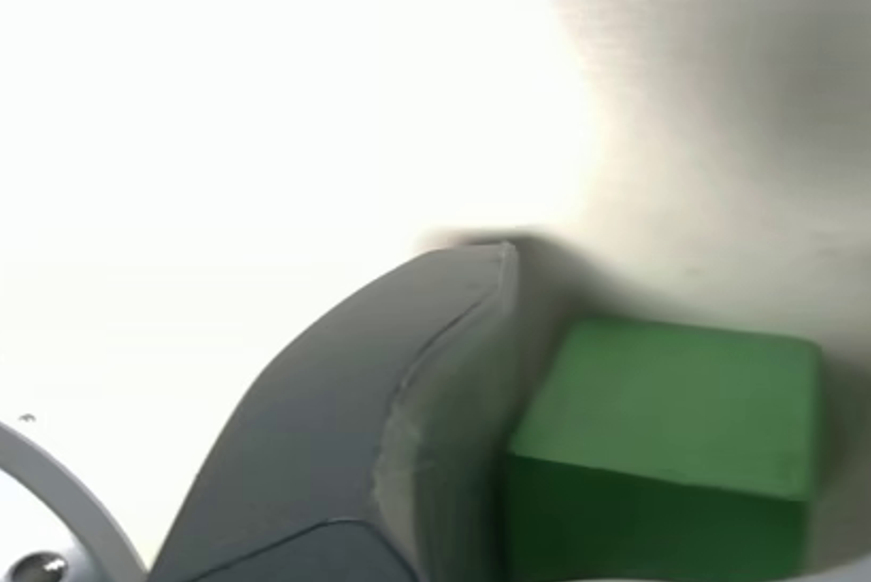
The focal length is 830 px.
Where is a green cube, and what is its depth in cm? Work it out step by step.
Position in the image: (665, 446)
Edge pixels: (507, 450), (818, 450)
Apparent size = 818 − 507 = 311 px
Physical size ≈ 4.1 cm
Distance from the camera = focal length × physical size ÷ apparent size = 830 × 4.1 ÷ 311 = 10.9 cm
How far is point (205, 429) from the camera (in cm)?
18.9
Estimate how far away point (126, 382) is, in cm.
19.0
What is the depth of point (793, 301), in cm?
12.9
